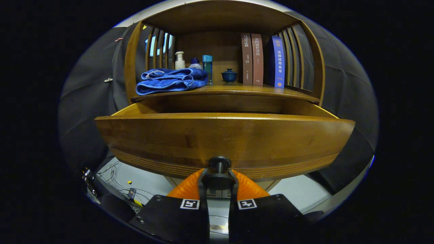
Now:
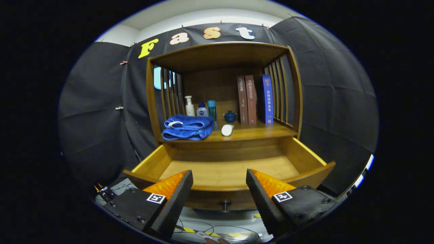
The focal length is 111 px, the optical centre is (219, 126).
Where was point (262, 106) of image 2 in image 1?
[271, 67]
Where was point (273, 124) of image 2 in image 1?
[284, 88]
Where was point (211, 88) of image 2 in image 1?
[208, 47]
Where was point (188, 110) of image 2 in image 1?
[177, 66]
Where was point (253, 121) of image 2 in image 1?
[259, 81]
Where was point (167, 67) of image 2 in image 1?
[159, 27]
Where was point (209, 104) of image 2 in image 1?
[204, 59]
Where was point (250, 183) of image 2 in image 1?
on the gripper
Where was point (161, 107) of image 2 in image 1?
hidden
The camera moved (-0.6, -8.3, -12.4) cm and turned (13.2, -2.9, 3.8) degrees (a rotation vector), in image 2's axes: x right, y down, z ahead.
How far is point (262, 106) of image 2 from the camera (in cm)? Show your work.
Match in image 1: (271, 67)
Lens distortion: too large to triangulate
Depth by eye ≈ 51.3 cm
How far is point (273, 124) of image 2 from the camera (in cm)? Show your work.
Match in image 1: (284, 88)
Lens distortion: too large to triangulate
Depth by eye ≈ 48.5 cm
